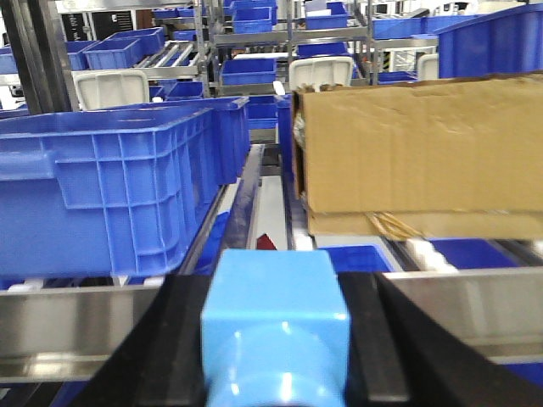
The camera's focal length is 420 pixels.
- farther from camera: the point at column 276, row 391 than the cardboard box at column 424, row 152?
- Nope.
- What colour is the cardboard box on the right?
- Light brown
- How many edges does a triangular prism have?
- Nine edges
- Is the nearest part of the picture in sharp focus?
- No, the nearest objects look blurry.
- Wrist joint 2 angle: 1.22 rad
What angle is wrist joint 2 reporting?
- 1.22 rad
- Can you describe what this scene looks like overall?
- A light blue object sits between dark gripper fingers in the foreground, in front of a metal-framed conveyor or rack. Behind it are a large blue plastic crate on the left and a brown cardboard box on the right. More blue and white bins fill metal racks in the background.
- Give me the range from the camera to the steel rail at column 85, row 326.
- Approx. 419 mm.
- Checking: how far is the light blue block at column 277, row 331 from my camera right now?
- Approx. 86 mm.
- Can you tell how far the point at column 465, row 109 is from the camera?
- Approx. 494 mm.
